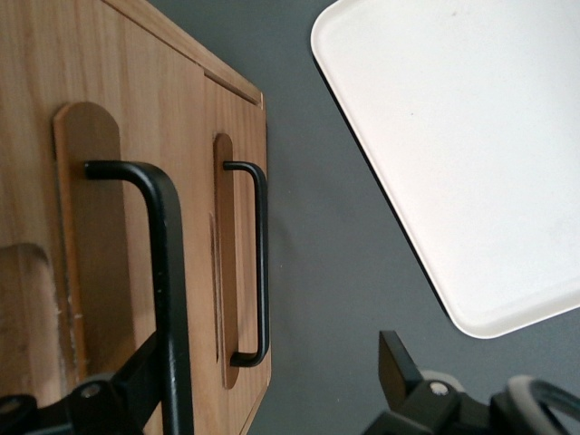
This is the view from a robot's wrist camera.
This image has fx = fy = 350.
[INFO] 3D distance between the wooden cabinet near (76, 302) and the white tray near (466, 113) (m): 0.365
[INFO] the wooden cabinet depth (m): 0.118
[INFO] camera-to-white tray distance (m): 0.350
